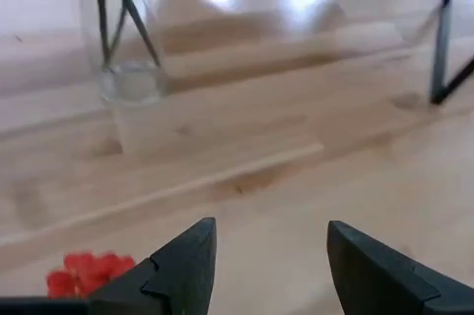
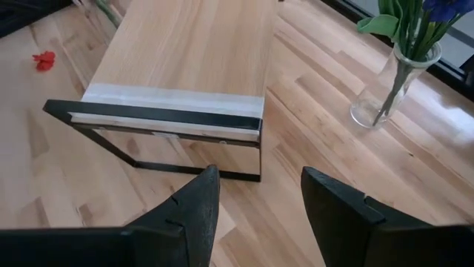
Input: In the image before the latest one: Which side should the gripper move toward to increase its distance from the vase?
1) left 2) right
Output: 2
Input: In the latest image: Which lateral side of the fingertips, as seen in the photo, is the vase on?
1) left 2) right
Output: 2
